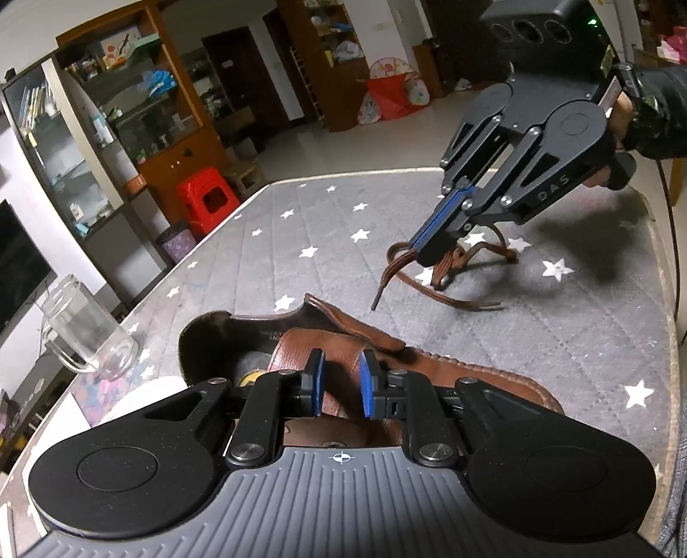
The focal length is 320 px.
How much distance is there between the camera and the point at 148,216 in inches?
76.19

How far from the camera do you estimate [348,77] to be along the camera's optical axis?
3.27 metres

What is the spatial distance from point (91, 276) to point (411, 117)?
11.169 ft

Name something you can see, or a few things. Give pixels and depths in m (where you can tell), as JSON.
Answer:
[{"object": "red stool", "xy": [208, 200], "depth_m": 2.089}, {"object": "lace", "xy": [443, 270]}]

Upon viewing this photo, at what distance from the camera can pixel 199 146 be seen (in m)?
2.21

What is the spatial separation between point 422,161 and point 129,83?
2.37 meters

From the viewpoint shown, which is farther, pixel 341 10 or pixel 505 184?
pixel 341 10

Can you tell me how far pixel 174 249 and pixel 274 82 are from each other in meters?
3.41

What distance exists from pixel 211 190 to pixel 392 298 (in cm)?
212.8

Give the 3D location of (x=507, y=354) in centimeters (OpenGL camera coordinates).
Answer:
(12.1, -5.3, -20.7)

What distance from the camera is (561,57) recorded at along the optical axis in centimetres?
11.4

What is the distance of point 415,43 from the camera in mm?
3156

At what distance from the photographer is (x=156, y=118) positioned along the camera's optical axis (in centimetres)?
198.4

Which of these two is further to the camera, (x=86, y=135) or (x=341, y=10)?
(x=341, y=10)

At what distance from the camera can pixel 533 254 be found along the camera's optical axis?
0.27m

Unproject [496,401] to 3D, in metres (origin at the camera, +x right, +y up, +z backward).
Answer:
(0.045, -0.035, -0.081)

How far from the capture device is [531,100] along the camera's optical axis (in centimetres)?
14.6

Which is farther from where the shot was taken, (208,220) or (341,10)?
(341,10)
